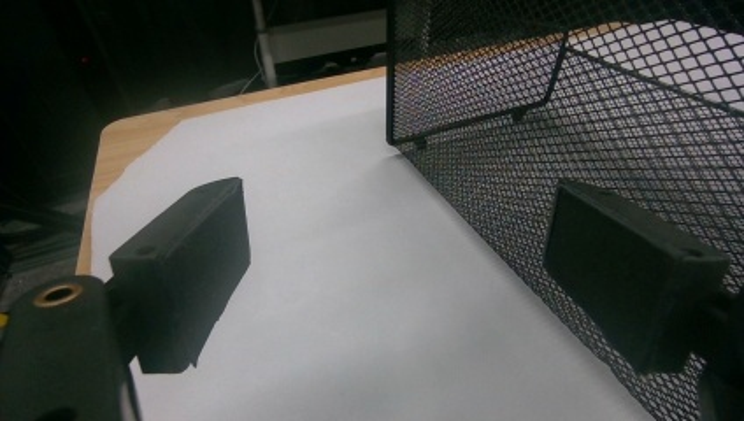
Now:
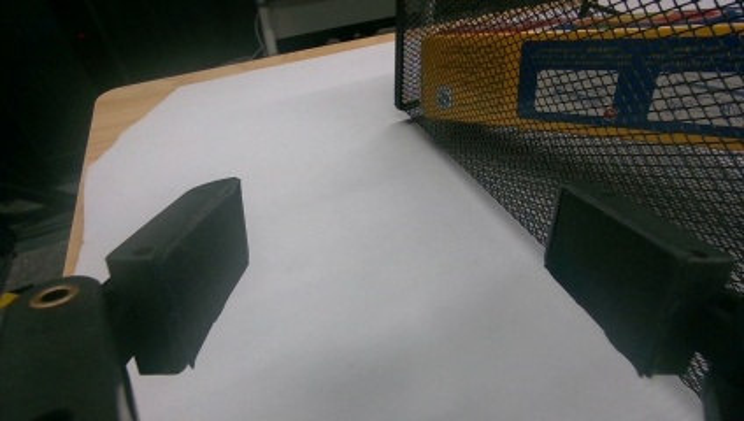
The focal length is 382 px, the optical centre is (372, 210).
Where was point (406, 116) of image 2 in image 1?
[396, 151]
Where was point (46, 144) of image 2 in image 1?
[46, 165]
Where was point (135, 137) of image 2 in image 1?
[141, 169]
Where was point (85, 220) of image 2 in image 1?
[92, 250]
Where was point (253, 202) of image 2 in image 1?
[252, 234]
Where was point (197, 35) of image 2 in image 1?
[198, 60]
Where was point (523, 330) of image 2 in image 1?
[501, 359]
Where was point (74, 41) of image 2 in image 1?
[79, 66]
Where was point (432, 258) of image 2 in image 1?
[418, 289]
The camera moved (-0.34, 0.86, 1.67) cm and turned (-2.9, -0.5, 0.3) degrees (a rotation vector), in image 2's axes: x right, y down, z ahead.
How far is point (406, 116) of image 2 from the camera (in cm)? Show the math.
Same point in image 1: (396, 151)
Lens distortion: small
Corrected for the turn = (396, 151) rotated by (2.9, 0.5, -0.3) degrees = (399, 131)
Parallax in y = 131 - 116 = 15 px
Pixels from centre = 131 - 210 = -79 px
Depth = (focal length * move down - pixels from centre * move ahead) / parallax = (382 * 0.86 - (-79) * 1.67) / 15 = (328.52 - (-131.93)) / 15 = 460.45 / 15 = 30.7 cm
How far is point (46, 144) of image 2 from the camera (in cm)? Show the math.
Same point in image 1: (46, 165)
Lens distortion: small
Corrected for the turn = (46, 165) rotated by (2.9, 0.5, -0.3) degrees = (49, 147)
Parallax in x = 49 - 46 = 3 px, too small to triangulate
Estimated depth ≈ 120.5 cm
